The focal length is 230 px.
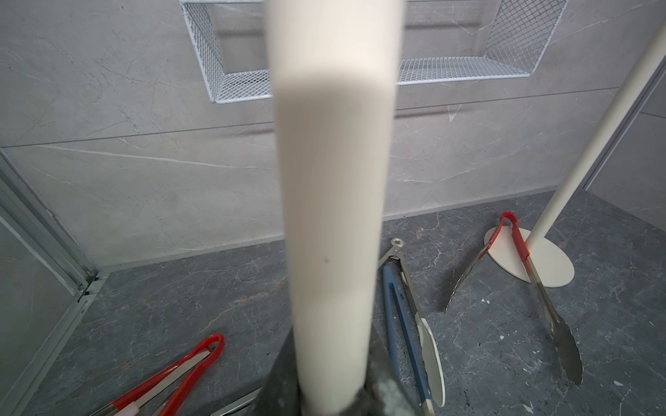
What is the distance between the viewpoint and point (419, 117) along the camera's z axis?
0.451 m

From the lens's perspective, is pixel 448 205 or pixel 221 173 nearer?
pixel 221 173

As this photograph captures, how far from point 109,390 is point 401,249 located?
469 millimetres

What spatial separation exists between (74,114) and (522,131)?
821 millimetres

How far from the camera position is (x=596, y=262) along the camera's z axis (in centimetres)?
42.5

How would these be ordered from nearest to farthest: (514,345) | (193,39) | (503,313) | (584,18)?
(193,39)
(514,345)
(503,313)
(584,18)

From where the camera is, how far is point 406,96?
42.5 cm

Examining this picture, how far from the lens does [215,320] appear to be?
1.174ft

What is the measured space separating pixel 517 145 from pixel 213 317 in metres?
0.703

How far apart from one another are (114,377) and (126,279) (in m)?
0.170

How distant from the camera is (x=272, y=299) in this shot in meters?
0.381

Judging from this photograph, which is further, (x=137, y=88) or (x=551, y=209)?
(x=551, y=209)

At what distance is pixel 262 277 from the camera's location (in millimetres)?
415

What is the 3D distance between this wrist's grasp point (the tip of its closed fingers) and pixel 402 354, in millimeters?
277

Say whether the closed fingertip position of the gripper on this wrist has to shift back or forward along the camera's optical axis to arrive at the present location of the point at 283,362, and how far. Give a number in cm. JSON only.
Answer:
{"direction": "back", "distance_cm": 2.6}

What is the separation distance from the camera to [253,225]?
489 mm

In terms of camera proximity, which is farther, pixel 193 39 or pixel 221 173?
pixel 221 173

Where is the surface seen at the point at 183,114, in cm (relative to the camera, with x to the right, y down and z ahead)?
(-23.2, -12.3, 36.2)

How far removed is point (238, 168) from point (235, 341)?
0.262 m

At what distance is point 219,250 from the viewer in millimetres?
471

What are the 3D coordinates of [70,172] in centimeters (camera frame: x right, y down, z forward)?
(-41.6, -3.8, 36.8)

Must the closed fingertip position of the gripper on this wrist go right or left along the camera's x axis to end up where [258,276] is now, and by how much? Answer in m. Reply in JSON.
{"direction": "left", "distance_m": 0.133}

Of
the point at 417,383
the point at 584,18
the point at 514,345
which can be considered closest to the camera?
the point at 417,383

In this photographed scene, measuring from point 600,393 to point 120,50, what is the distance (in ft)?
2.376

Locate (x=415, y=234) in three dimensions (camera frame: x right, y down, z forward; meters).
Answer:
(0.176, 0.070, 0.492)

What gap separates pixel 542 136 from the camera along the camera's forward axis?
545 millimetres

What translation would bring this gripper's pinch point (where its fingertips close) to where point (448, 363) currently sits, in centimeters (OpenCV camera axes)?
(15.2, 15.2, 20.9)
